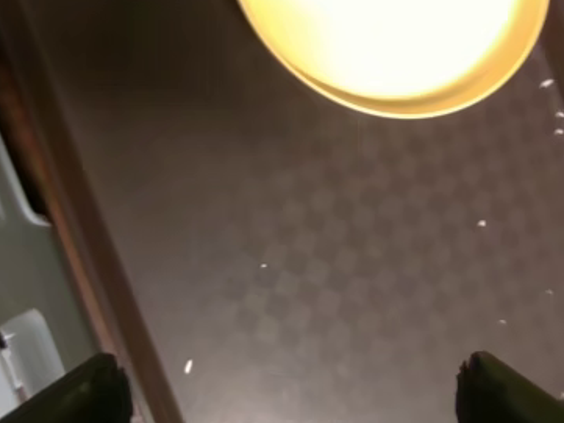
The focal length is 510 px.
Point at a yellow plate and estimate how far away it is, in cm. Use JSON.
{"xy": [396, 5], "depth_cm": 28.4}
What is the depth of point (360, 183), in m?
0.278
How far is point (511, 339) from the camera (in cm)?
29.3
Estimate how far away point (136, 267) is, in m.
0.251
